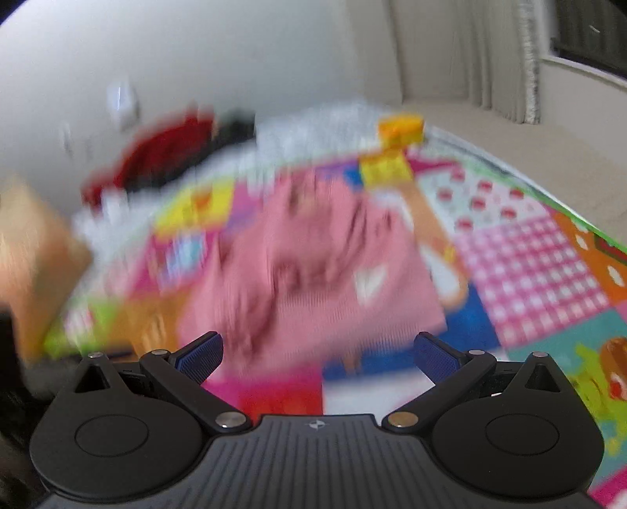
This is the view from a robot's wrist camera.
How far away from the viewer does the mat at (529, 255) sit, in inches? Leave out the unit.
13.5

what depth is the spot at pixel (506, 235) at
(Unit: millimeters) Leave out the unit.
385

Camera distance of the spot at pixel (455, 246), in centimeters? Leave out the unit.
39.8

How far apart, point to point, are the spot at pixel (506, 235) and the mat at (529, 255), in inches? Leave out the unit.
2.1

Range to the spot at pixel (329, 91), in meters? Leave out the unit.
1.344

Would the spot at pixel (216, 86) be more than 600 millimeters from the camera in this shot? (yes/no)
yes

